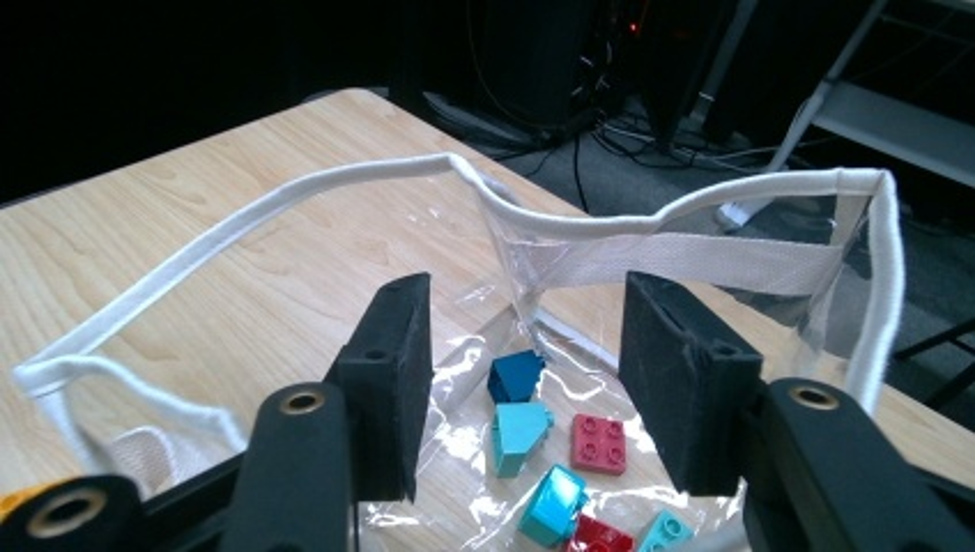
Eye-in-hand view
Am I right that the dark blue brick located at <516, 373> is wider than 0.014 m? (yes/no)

Yes

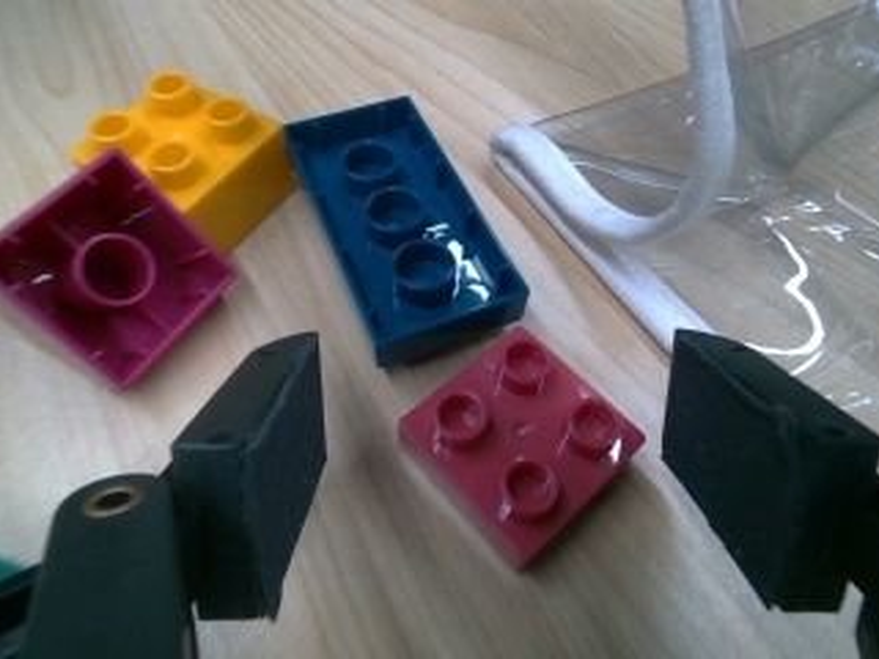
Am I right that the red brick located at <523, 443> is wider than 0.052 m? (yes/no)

No

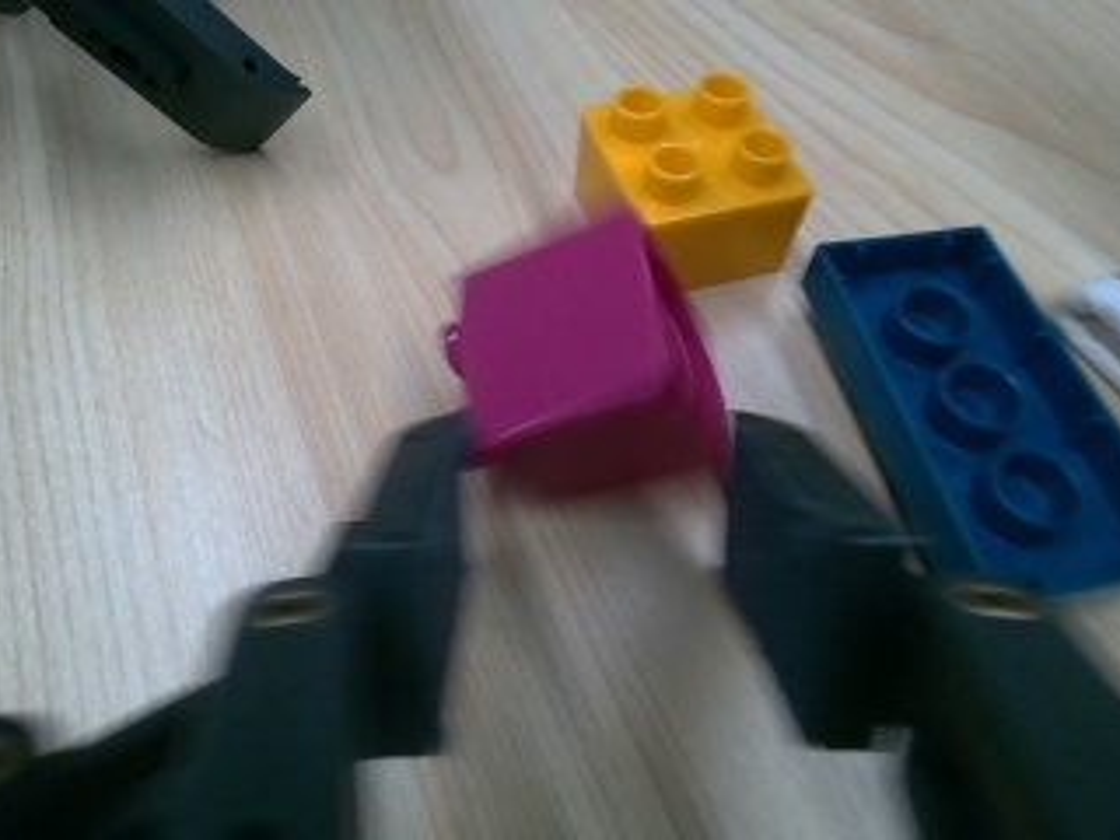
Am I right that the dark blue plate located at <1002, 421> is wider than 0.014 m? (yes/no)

Yes

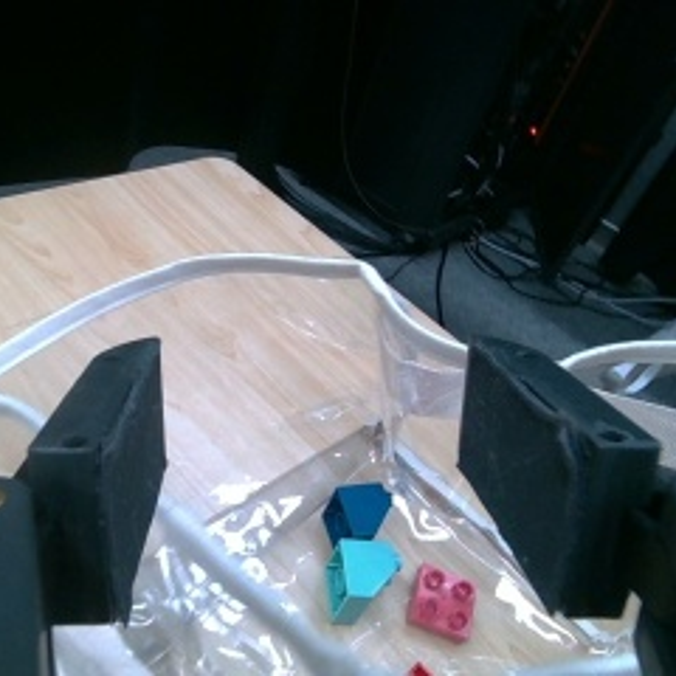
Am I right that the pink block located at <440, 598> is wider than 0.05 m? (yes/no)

No

